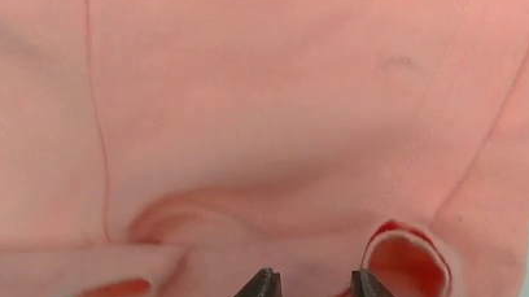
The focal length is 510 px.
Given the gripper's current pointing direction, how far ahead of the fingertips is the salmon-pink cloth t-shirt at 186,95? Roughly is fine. 3 in
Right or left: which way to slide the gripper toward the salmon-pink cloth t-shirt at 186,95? left
